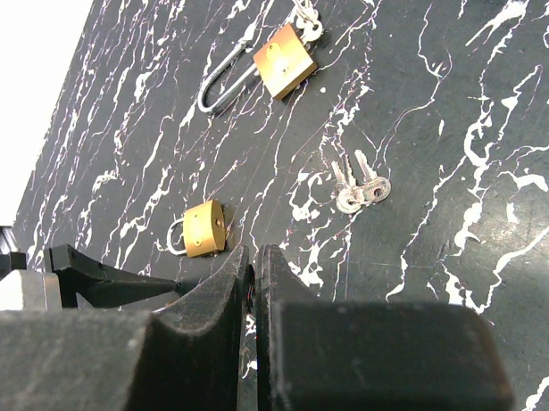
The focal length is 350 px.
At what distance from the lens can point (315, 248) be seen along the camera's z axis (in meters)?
0.270

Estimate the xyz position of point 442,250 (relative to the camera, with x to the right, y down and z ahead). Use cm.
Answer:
(10.4, 2.8, 21.7)

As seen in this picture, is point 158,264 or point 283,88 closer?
point 283,88

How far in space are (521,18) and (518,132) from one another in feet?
0.237

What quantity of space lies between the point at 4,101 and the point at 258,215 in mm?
569

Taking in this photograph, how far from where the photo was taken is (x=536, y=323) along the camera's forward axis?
184 mm

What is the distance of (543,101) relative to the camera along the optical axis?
0.200 m

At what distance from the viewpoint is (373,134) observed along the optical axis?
25.8 cm

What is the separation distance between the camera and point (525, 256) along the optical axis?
192 mm

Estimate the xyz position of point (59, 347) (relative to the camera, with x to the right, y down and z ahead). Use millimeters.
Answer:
(-20, 13, 32)

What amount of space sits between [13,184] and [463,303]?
0.763 meters

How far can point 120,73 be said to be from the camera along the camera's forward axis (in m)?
0.504

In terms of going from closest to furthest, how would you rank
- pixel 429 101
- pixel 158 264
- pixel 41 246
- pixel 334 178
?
pixel 429 101 → pixel 334 178 → pixel 158 264 → pixel 41 246

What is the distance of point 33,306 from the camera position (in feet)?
0.620

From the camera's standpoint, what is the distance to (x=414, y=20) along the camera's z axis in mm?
254

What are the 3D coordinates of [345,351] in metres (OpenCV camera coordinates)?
(0.006, 0.013, 0.031)

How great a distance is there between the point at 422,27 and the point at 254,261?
0.221 m

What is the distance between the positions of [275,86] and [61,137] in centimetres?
46.4

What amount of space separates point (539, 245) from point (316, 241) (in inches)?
5.47

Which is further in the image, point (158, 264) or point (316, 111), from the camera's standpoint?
point (158, 264)

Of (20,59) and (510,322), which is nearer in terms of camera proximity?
(510,322)

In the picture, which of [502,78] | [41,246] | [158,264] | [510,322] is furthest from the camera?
[41,246]

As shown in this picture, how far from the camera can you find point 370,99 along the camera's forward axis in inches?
10.39
